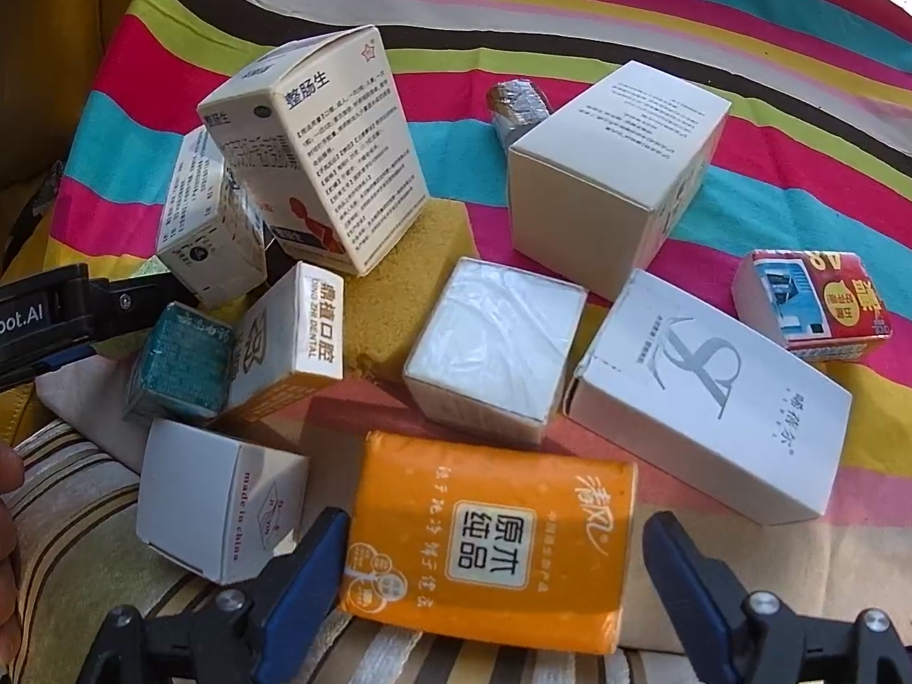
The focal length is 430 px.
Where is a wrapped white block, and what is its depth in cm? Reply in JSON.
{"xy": [493, 338], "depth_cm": 11.5}
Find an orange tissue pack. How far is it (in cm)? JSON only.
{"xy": [493, 548], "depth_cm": 9.9}
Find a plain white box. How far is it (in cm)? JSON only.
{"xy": [620, 169], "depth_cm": 11.4}
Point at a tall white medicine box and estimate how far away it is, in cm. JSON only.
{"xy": [325, 169], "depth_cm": 9.1}
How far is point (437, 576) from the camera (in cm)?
9.8
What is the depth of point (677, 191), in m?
0.124
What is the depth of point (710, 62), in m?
0.238
